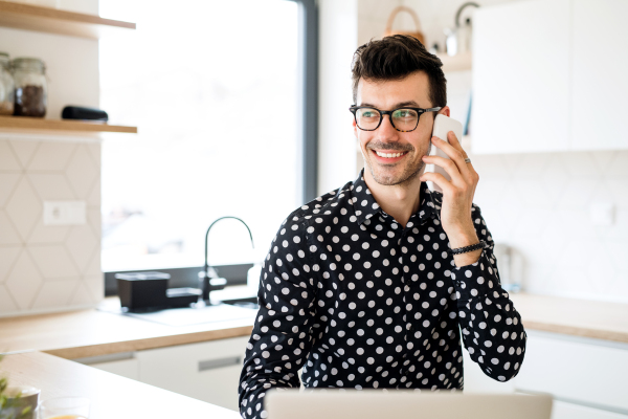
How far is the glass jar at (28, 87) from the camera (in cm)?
221.3
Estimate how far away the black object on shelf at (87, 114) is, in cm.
240.2
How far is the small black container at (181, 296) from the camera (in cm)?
271.2
